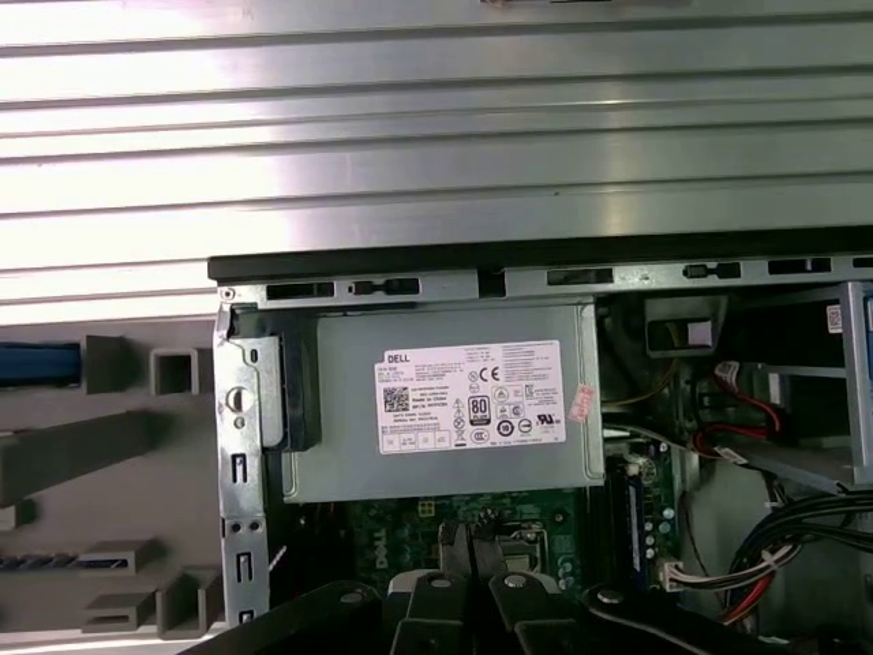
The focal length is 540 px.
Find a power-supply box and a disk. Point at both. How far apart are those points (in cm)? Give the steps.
Power-supply box: pixel (450, 403), depth ~ 22.3 cm
Disk: pixel (34, 362), depth ~ 29.7 cm
Gap across the image ~ 23.0 cm
Depth gap = 29.7 - 22.3 = 7.4 cm
Total distance = sqrt(gap across the image**2 + depth gap**2) = sqrt(23.0**2 + 7.4**2) = 24.2 cm
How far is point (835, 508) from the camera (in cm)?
29.5
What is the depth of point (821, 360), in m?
0.247
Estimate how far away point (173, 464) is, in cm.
37.0
